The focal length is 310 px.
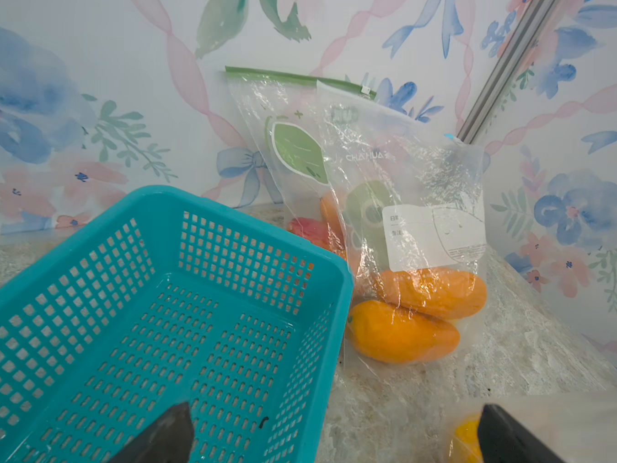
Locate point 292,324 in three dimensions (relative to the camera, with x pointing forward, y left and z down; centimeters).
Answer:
(40.5, 1.9, 11.6)

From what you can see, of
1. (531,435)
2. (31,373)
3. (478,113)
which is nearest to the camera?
(531,435)

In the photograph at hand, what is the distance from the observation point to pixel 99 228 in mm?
317

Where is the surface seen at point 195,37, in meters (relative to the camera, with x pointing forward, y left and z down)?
(0.387, 0.131, -0.215)

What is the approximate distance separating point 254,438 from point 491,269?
531 mm

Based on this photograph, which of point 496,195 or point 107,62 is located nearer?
point 107,62

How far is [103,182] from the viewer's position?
0.446m

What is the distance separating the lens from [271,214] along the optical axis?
565mm

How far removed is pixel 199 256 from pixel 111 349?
12.7cm

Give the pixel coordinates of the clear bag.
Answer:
(403,186)

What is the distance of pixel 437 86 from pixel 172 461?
0.679 metres

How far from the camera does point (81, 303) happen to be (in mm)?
313

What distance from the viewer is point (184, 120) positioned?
44.1 centimetres

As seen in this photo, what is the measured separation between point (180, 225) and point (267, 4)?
277 millimetres

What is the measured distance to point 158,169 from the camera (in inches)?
18.45

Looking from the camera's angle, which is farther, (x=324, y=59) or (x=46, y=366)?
(x=324, y=59)

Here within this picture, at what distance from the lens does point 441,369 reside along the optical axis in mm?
410

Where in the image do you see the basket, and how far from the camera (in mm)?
(161, 198), 367 mm

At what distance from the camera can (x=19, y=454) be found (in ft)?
0.880
